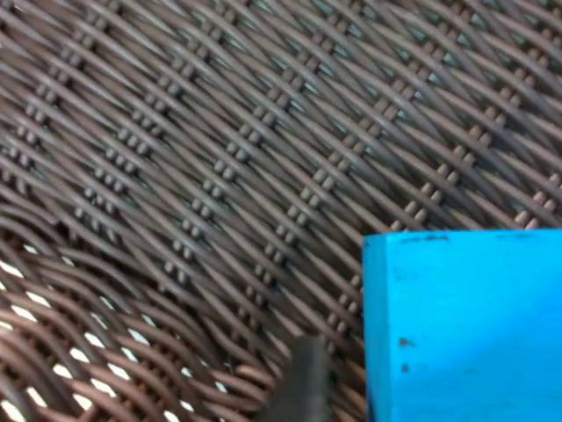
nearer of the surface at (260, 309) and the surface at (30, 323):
the surface at (30, 323)
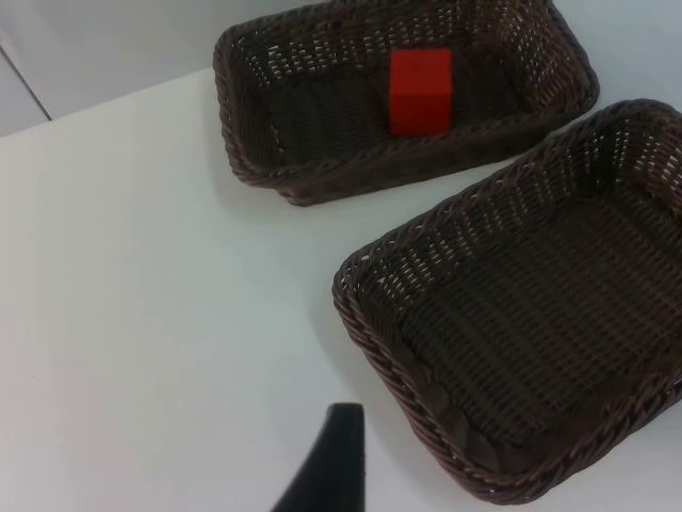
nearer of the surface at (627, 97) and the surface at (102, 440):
the surface at (102, 440)
